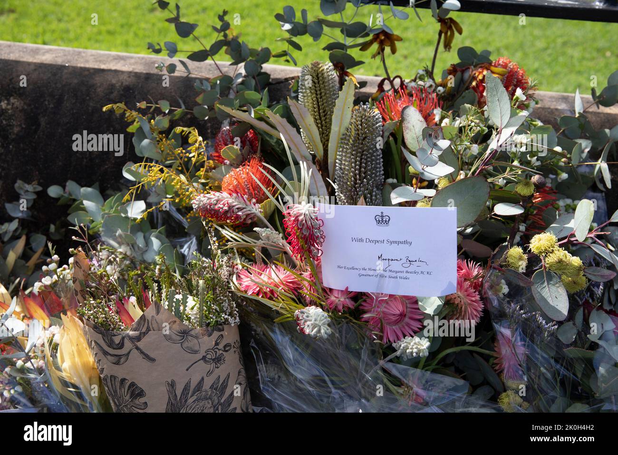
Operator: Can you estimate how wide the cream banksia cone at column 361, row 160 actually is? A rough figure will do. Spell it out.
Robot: Five centimetres.
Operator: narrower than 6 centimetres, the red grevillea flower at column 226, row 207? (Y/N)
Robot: Y.
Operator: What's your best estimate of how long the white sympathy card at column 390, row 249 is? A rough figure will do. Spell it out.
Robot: Fifteen centimetres.
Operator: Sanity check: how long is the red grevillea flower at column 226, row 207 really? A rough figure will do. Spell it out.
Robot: Eight centimetres.
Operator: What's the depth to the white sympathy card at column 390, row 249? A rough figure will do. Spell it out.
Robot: Eighty-seven centimetres.
